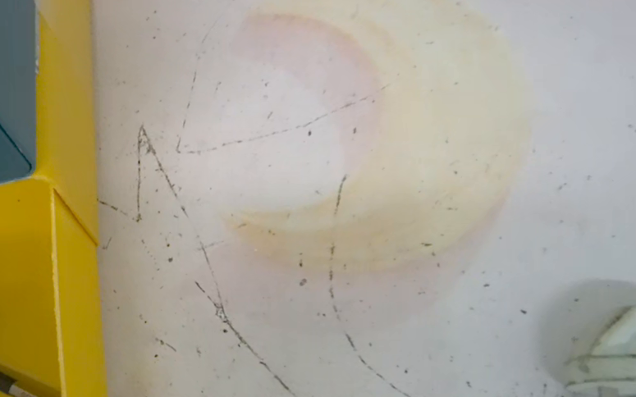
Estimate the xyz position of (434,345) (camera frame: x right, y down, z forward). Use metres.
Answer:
(0.044, 0.057, 0.248)

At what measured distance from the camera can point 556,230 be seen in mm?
272

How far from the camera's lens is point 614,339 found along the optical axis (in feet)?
0.741

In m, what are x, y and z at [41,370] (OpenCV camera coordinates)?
(-0.124, 0.072, 0.224)

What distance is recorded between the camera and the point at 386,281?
10.18 inches

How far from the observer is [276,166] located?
27.9 cm

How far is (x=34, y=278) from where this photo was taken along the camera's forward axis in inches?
9.47

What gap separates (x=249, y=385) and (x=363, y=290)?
0.063 m

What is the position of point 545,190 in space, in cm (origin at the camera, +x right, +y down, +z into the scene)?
(8.9, 0.0, 27.9)

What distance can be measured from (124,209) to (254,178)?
0.215ft

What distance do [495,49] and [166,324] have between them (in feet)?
0.633

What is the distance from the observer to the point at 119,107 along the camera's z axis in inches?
11.38

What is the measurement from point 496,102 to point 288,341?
138 mm

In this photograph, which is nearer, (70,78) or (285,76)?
(70,78)

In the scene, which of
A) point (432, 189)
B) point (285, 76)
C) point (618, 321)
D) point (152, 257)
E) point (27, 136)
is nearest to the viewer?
point (27, 136)

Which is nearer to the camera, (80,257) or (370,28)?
(80,257)

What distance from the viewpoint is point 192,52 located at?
304 millimetres

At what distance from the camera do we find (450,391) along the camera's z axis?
24.2 cm

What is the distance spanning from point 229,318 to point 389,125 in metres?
0.113

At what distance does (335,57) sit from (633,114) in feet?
0.408

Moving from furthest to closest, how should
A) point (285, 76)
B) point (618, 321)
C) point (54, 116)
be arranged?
point (285, 76) → point (618, 321) → point (54, 116)

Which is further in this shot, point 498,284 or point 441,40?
point 441,40

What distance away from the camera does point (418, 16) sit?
0.314m
